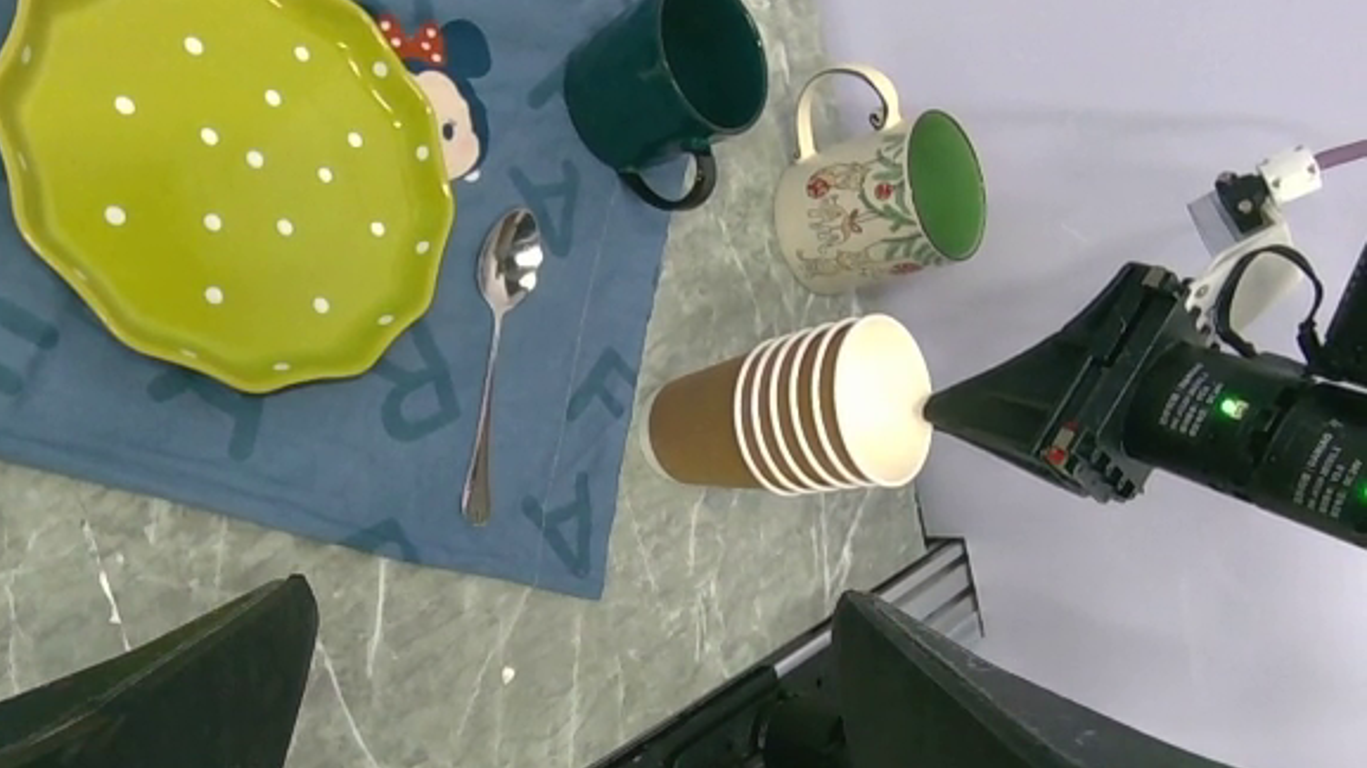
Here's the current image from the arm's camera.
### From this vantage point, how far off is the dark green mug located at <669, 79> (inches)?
19.1 in or so.

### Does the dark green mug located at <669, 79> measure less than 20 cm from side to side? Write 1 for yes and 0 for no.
1

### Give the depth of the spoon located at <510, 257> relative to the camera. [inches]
Looks like 19.4 in.

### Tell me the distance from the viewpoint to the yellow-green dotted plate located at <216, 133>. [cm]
It's roughly 40.2 cm from the lens.

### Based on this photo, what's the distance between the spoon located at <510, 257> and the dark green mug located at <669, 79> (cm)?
12.4 cm or so.

